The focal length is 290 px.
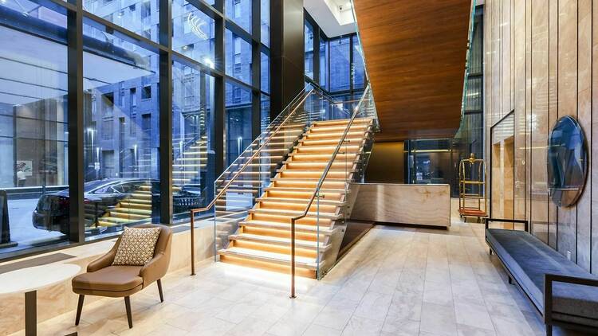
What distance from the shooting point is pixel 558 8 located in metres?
3.87

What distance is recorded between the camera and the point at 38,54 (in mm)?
3756

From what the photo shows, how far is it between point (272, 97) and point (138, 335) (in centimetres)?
680

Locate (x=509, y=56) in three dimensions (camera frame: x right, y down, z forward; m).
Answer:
(4.53, -2.40, 6.36)

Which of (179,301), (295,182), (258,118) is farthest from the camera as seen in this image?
(258,118)

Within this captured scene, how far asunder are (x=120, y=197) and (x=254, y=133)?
3.87 metres

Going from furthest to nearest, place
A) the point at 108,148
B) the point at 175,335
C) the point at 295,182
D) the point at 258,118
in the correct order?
1. the point at 258,118
2. the point at 295,182
3. the point at 108,148
4. the point at 175,335

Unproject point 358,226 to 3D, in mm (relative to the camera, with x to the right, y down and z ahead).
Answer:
(1368, 1349, 6785)

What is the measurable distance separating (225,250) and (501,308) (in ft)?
12.7

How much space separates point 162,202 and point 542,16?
6.82 meters

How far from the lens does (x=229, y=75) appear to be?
679 cm

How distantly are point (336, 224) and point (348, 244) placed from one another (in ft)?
3.97

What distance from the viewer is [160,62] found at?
5.28 m

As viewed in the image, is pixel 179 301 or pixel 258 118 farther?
pixel 258 118

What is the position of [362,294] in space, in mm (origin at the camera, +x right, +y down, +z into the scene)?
(774, 1553, 3598)

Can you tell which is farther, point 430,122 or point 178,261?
point 430,122

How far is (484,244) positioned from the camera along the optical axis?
6055 millimetres

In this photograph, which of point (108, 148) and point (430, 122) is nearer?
point (108, 148)

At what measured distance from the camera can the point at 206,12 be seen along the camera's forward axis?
6.25 meters

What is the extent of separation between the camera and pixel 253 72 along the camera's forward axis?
25.6 feet

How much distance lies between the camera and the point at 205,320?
3.03 meters

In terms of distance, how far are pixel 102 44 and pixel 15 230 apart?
283 cm

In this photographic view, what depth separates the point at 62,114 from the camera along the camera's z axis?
396cm
